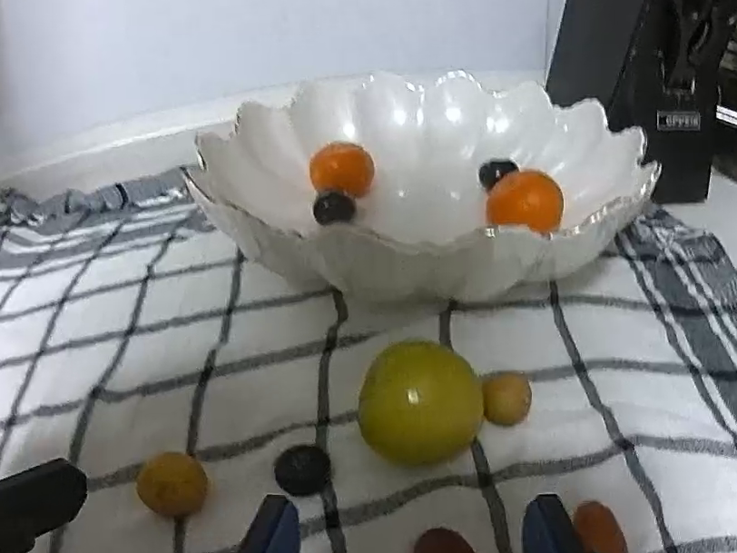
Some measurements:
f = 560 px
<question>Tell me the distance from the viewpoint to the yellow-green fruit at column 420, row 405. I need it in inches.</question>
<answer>Around 7.7 inches.</answer>
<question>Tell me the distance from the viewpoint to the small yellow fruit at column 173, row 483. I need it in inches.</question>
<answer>Around 7.5 inches.</answer>
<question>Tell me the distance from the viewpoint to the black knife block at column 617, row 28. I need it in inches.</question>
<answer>Around 12.7 inches.</answer>
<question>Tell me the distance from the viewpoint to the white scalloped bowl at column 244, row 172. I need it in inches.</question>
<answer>Around 13.9 inches.</answer>
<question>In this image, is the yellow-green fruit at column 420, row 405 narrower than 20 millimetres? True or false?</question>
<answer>False.</answer>
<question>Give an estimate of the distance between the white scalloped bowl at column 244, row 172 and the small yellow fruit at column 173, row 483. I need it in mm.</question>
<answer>Around 236 millimetres.</answer>
